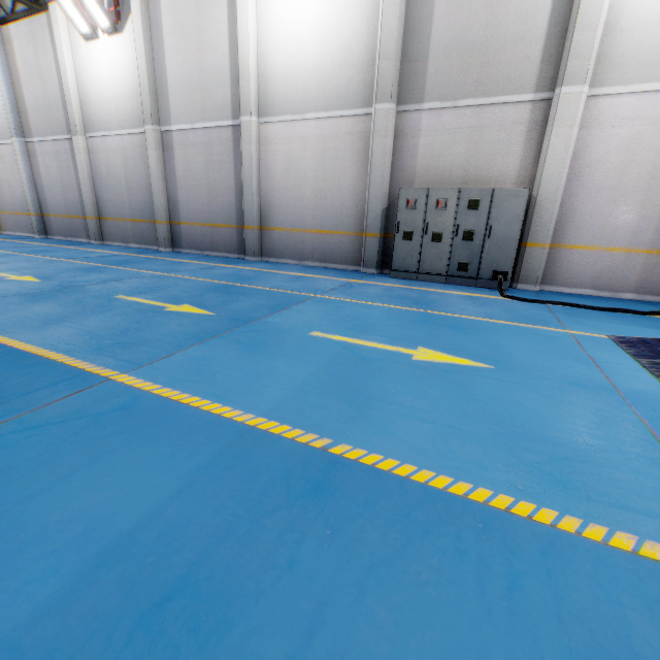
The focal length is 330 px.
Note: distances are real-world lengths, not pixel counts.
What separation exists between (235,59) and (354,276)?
728 cm

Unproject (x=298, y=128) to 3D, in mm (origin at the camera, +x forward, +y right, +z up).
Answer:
(9289, -885, 5675)

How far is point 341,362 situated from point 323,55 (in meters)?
9.07

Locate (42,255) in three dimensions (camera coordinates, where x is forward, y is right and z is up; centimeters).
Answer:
(984, -856, 223)

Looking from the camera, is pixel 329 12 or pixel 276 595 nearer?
pixel 276 595

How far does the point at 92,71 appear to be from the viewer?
11.7 m

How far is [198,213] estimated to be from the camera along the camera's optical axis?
11.5 m

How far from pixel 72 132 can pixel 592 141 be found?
54.9 feet

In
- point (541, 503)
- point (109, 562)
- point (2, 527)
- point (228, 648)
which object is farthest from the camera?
point (541, 503)

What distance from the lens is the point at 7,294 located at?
17.4ft

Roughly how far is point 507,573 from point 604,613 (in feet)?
1.07

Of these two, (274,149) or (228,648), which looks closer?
(228,648)

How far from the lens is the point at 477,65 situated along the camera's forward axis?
7301mm

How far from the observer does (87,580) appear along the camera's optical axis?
1.26m

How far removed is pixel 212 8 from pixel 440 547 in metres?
13.4

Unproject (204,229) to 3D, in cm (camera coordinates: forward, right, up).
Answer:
(1158, -440, 353)

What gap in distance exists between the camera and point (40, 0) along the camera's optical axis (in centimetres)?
1180

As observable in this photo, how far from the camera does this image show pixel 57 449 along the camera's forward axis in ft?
6.38

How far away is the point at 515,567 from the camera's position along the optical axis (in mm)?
1386

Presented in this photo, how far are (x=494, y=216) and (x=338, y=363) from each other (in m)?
6.15

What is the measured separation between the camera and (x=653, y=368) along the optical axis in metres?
3.50

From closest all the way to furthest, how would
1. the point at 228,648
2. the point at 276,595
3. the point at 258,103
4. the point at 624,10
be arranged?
the point at 228,648, the point at 276,595, the point at 624,10, the point at 258,103

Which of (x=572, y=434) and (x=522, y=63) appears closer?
(x=572, y=434)
